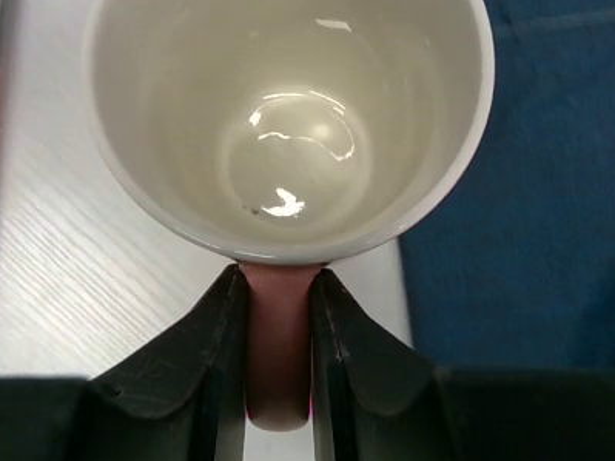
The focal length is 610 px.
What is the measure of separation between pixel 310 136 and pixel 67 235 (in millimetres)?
105

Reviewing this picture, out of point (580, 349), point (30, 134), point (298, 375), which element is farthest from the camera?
point (580, 349)

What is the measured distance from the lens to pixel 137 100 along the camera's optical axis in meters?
0.131

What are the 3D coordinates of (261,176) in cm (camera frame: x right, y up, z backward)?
(-1.3, 1.5, -17.0)

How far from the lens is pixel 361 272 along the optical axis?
23.3cm

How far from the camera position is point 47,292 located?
220 millimetres

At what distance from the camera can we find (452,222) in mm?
233

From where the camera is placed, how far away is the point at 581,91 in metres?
0.233

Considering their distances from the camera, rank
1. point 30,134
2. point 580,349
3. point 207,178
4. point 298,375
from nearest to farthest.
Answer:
1. point 298,375
2. point 207,178
3. point 30,134
4. point 580,349

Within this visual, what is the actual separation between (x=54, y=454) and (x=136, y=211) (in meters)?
0.193

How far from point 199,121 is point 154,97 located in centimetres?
2.0

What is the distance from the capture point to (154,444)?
47 millimetres

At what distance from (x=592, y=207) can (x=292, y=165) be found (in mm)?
133

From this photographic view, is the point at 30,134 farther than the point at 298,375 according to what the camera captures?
Yes

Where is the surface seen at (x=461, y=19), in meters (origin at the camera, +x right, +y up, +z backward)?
(0.031, 0.043, -0.122)

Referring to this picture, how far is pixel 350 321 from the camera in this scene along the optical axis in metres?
0.105

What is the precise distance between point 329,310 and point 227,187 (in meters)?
0.068

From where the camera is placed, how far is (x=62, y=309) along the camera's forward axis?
0.221m

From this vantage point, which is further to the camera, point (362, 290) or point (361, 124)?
point (362, 290)

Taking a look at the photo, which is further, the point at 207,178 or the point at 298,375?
the point at 207,178

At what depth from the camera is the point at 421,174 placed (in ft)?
0.448

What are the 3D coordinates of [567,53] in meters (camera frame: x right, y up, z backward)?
(0.099, 0.068, -0.231)

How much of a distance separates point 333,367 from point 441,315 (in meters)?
0.158
